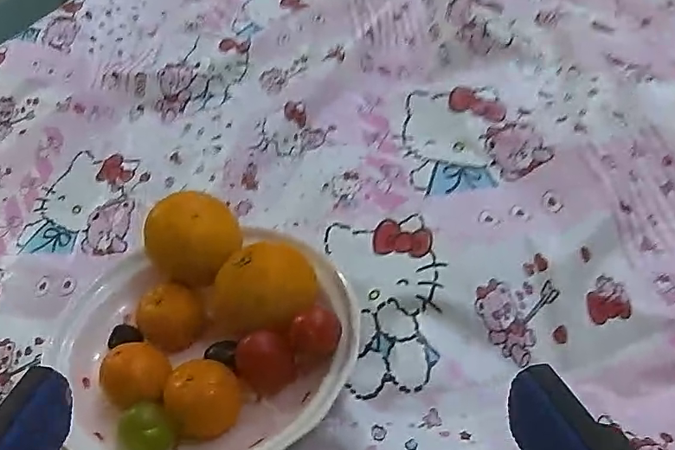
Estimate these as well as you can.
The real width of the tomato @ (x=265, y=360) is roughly 32 mm.
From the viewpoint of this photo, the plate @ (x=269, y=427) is 268 mm away.
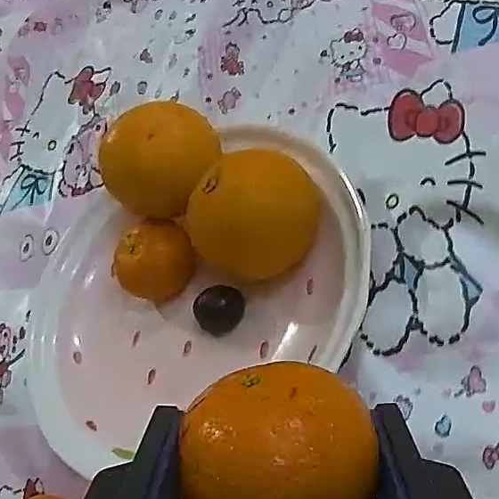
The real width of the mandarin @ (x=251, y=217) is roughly 57 mm.
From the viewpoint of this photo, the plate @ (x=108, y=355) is 293 mm away.
